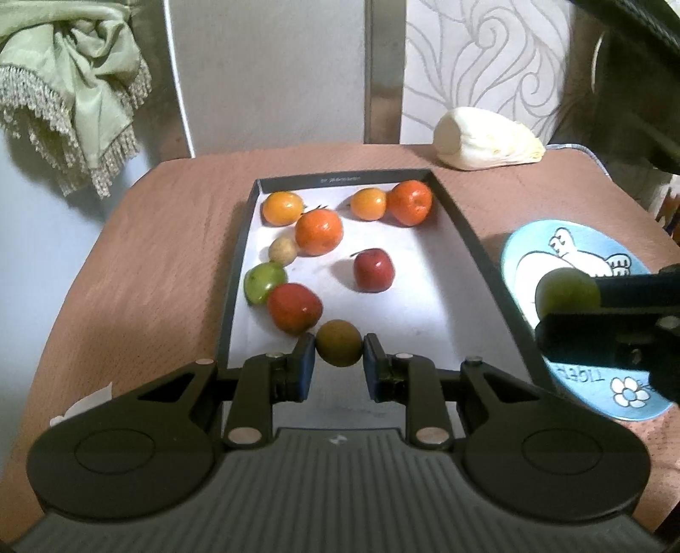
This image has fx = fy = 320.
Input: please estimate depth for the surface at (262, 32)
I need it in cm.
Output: Roughly 34.1 cm.
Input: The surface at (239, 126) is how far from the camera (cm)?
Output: Roughly 43.3 cm.
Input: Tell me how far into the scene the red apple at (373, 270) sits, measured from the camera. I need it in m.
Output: Roughly 0.219 m.
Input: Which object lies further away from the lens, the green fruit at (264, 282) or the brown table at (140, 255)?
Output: The brown table.
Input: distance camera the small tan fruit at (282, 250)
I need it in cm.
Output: Roughly 24.6 cm.
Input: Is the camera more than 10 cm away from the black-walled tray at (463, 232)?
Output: Yes.
